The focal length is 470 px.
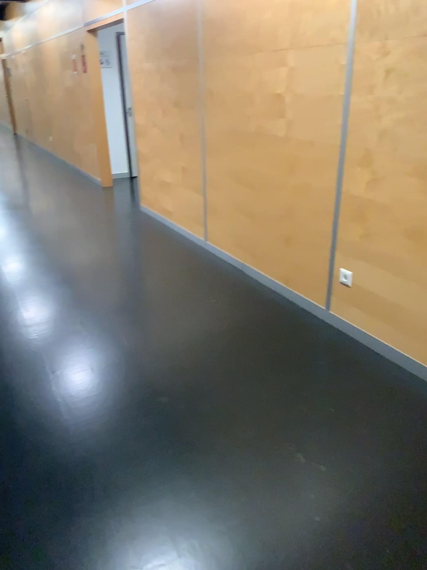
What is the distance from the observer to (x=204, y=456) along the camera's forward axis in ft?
6.27

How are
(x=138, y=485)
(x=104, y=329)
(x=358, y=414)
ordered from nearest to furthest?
(x=138, y=485)
(x=358, y=414)
(x=104, y=329)

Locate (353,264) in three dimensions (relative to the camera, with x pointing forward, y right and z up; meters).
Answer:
(2.63, 0.79, 0.08)

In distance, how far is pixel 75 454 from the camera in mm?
1938

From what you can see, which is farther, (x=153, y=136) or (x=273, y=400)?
(x=153, y=136)

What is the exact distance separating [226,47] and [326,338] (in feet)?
6.92

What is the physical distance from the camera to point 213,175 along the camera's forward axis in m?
3.83

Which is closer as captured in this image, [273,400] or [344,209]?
[273,400]

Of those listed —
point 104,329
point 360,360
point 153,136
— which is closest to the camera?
point 360,360

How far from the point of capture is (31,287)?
3564 mm

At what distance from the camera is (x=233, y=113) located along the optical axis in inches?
133

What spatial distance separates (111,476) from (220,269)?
7.32 ft

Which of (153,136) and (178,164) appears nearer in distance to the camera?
(178,164)

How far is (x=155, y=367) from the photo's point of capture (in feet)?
8.30

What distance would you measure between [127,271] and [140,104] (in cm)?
202

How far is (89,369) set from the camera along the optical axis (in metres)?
2.52

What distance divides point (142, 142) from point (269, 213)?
7.47 ft

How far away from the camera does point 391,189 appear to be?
2.29 m

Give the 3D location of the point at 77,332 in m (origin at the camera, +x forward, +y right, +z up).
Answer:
(2.91, -0.83, -0.33)

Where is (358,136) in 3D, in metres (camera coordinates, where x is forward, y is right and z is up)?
(2.41, 0.74, 0.73)

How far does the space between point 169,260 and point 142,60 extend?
215cm

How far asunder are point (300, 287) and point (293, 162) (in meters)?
0.81

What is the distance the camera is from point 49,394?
91.4 inches
